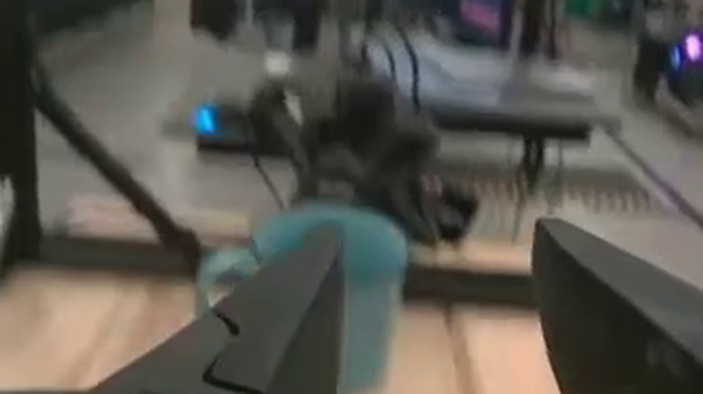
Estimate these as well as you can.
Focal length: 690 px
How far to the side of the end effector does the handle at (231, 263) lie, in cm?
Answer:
Left by 12.0 cm
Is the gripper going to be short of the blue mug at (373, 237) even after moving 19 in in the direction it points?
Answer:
No
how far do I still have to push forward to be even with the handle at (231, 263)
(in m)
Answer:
0.366 m
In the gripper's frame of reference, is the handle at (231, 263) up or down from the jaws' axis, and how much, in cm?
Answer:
Down by 23.2 cm
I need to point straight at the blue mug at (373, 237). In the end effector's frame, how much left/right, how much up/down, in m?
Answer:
Left by 0.010 m / down by 0.186 m
